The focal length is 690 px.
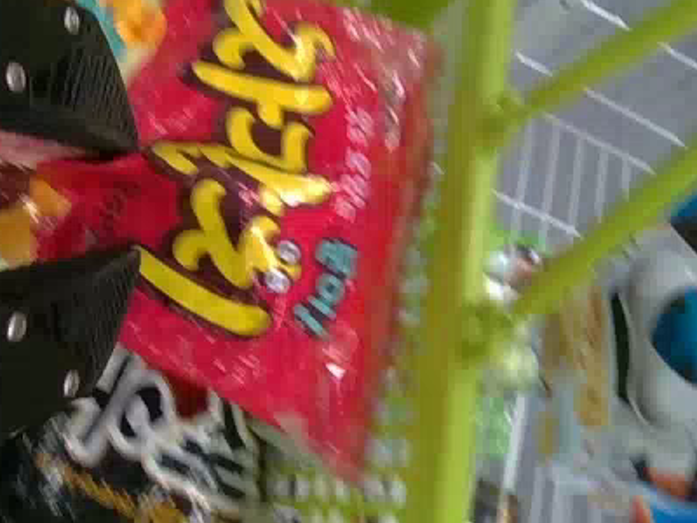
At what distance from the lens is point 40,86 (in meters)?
0.14

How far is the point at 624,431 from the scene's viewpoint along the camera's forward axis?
405 millimetres

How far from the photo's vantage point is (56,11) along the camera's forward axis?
13.6cm

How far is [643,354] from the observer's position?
403 mm

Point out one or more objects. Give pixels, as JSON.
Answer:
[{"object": "red snack bag", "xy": [356, 133]}, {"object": "green basket", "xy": [473, 168]}]

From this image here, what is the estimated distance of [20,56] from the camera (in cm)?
12.9

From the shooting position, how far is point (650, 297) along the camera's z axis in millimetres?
409

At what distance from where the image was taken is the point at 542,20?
47.6 centimetres

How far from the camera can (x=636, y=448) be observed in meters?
0.40
